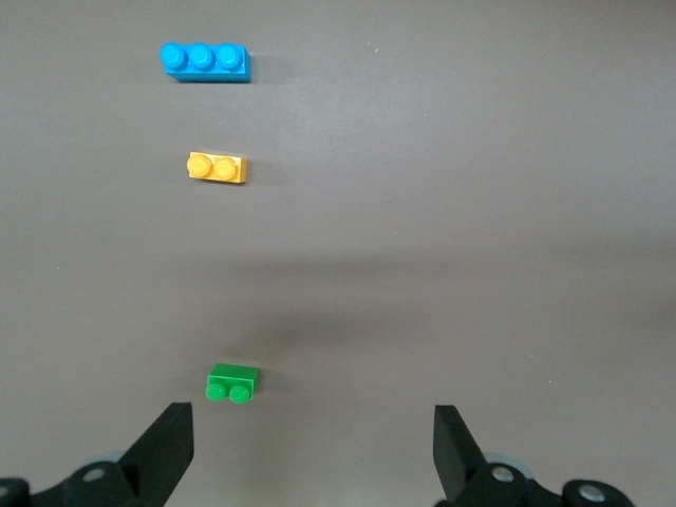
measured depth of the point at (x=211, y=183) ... 0.540 metres
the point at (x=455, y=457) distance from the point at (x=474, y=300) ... 0.486 metres
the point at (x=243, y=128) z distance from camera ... 0.528 metres
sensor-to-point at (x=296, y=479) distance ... 0.632 metres
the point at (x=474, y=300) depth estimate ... 0.583 metres
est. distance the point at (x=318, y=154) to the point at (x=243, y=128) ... 0.102 metres
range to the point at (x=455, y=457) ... 0.123 metres
